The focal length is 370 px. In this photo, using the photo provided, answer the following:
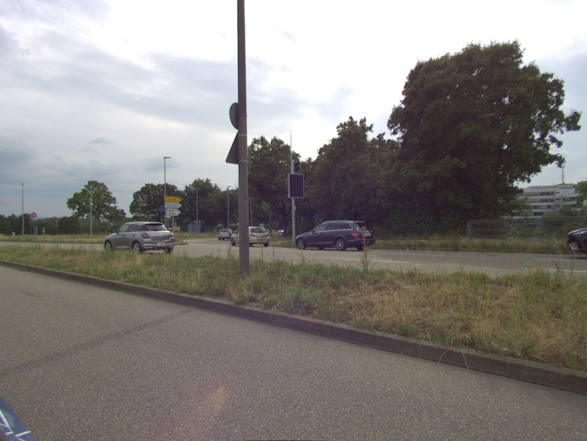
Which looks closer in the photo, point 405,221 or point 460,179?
point 460,179

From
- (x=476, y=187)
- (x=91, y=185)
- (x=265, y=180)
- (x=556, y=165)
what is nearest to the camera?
(x=556, y=165)

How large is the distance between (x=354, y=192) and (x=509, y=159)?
33.3 feet

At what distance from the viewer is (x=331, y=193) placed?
31.0 metres

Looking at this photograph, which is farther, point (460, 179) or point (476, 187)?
point (476, 187)

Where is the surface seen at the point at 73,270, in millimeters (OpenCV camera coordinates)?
(-7022, 1556, 11487)

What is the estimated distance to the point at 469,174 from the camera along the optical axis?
2465 cm

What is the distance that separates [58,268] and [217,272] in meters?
6.56

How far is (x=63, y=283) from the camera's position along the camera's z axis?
10.4 metres

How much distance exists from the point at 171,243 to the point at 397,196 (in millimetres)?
16289

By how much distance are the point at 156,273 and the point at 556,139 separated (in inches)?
906

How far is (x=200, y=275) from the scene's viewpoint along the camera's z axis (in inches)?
348

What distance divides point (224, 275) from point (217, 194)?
60.1 meters

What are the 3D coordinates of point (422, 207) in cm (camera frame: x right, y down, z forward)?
(875, -85, 2509)

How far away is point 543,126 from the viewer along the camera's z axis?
68.1 ft

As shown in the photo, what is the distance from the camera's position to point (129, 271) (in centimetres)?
1053

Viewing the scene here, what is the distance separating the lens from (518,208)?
26371 mm

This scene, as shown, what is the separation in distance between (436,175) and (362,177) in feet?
29.1

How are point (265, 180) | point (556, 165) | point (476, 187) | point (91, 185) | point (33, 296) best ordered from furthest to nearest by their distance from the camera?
point (91, 185), point (265, 180), point (476, 187), point (556, 165), point (33, 296)

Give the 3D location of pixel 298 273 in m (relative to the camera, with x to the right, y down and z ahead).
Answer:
(0.09, 1.13, 8.11)

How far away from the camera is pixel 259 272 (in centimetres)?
862

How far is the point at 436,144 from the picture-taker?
23.5 metres
